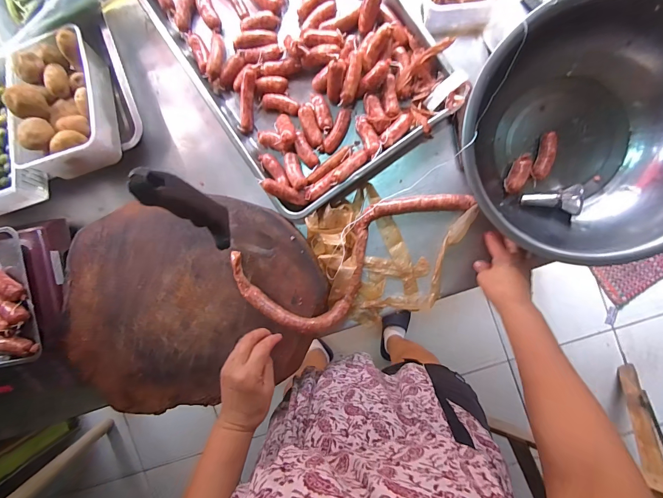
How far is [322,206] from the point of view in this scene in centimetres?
60.7

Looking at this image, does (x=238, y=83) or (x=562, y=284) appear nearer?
(x=238, y=83)

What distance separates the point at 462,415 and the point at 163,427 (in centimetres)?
142.4

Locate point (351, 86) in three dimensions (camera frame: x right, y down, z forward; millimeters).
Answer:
(35, -287, 572)

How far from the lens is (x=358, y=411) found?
458 mm

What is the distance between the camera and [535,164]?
1.878 feet

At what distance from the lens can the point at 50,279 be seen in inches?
24.21

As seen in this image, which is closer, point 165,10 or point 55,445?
point 165,10

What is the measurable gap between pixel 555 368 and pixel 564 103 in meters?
0.443

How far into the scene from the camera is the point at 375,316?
619 millimetres

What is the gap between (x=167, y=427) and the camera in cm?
144.7

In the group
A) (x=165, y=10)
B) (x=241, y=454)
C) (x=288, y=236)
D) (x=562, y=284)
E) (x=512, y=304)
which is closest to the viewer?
(x=241, y=454)

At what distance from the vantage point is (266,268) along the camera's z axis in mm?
554

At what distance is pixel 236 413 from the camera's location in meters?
0.433

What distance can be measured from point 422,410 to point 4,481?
1525 mm

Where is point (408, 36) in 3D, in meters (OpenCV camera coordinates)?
(0.135, -0.375, 0.573)

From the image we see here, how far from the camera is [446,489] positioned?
0.859ft

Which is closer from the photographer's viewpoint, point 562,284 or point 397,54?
point 397,54

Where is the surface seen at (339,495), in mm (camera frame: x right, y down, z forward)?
(6, 199, 262)

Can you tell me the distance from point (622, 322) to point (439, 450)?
1.334m

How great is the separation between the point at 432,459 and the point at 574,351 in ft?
4.168

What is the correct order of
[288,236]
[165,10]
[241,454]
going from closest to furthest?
1. [241,454]
2. [288,236]
3. [165,10]

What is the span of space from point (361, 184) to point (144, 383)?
534 mm
